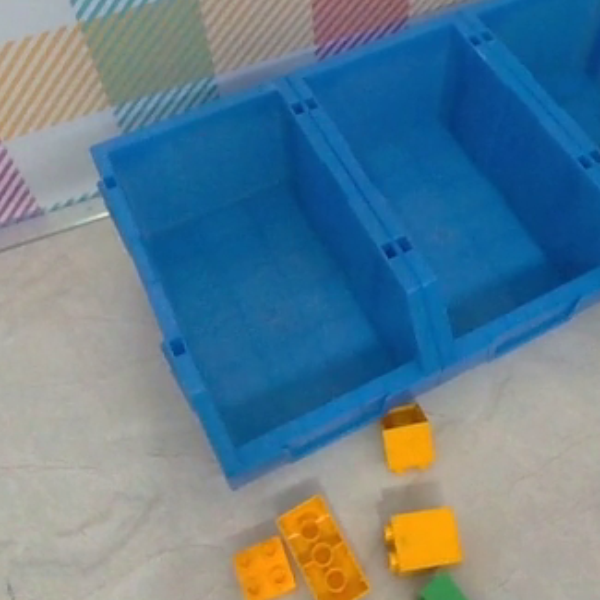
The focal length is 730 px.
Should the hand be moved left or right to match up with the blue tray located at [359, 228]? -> Right
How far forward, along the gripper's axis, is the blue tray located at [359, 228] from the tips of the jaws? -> About 35.3 centimeters
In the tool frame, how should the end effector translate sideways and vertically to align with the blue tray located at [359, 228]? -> Right by 2.0 centimeters, down by 15.5 centimeters
